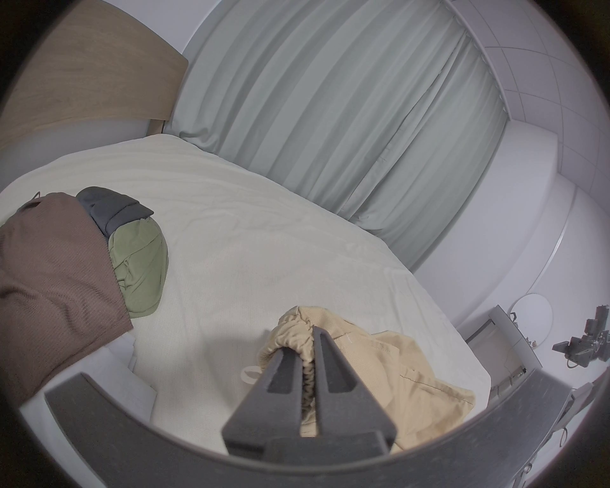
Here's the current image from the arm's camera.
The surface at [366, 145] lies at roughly 103 centimetres from the camera.
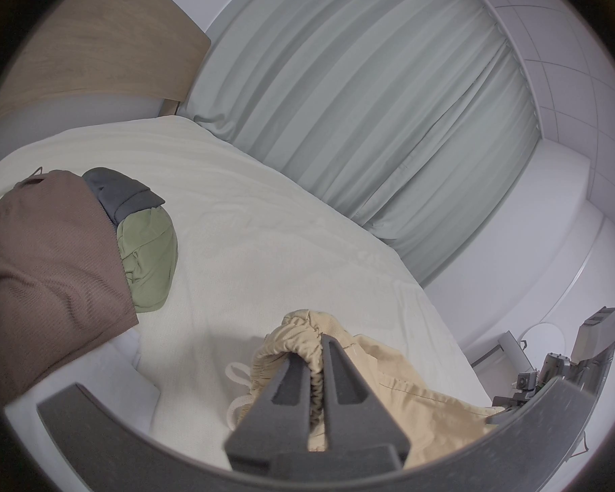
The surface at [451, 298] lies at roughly 151 centimetres from the camera.
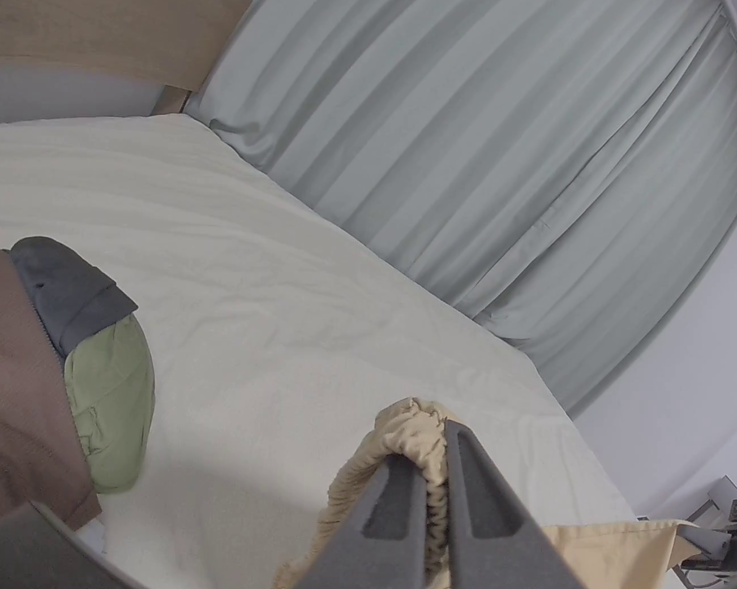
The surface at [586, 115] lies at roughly 88 centimetres from the camera.
